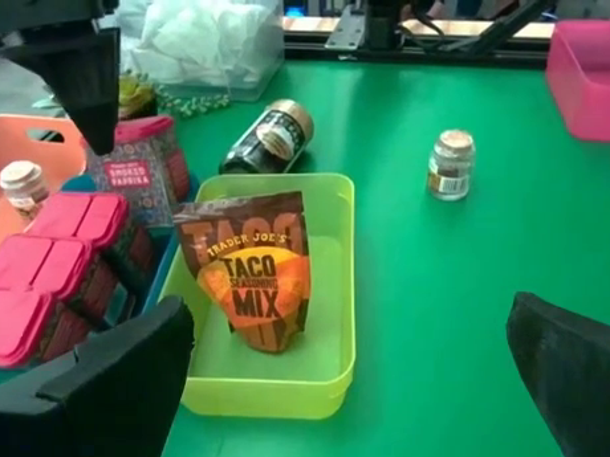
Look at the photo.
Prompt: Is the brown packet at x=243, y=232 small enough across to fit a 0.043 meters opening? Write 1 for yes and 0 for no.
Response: 0

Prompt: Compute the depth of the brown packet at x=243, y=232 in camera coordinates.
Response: 25.9 centimeters.

